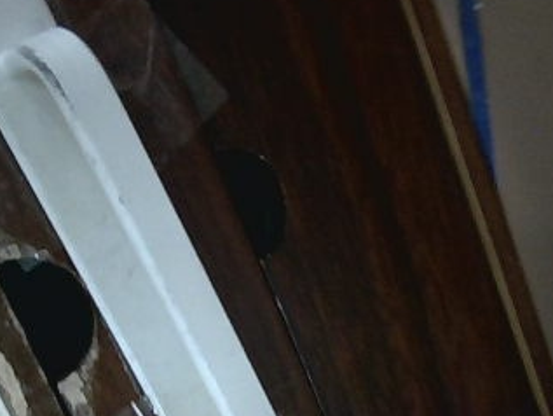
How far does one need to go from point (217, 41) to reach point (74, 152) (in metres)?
0.07

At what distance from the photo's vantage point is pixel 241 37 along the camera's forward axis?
0.904ft

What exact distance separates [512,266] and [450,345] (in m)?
0.04

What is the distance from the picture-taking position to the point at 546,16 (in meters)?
0.29

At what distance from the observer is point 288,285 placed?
28.0 centimetres

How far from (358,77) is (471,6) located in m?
0.05

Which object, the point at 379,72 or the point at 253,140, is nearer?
the point at 253,140

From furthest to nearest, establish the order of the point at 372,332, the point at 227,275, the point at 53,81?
1. the point at 372,332
2. the point at 227,275
3. the point at 53,81

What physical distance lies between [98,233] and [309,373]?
0.10 m

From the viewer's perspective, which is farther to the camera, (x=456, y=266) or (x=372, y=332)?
(x=456, y=266)

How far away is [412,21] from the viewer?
12.51 inches

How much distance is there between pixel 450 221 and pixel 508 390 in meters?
0.08

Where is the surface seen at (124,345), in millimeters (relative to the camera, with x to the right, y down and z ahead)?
(-45, 41, 240)

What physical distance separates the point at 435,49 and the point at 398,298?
0.316 feet

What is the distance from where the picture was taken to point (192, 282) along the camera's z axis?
22.1cm

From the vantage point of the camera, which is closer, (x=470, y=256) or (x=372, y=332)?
(x=372, y=332)

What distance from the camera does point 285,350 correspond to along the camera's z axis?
0.28m

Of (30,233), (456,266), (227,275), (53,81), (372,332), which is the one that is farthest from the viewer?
(456,266)

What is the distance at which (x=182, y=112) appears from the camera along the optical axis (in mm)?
261

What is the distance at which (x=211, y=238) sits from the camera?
26.4 centimetres

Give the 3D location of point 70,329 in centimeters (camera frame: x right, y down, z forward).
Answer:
(-6.1, 3.6, 23.7)

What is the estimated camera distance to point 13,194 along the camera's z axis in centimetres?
22.9

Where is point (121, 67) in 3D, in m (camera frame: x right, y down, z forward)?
(-0.047, -0.043, 0.250)
